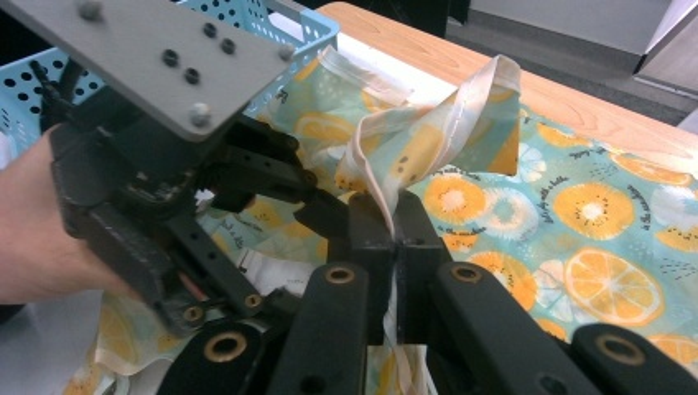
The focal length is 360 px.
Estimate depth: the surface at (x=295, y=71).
30.7 centimetres
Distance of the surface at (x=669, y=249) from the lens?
22.1 centimetres
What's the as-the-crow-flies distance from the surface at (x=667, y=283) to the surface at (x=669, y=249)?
2.4 centimetres
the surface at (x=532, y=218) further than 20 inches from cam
Nope
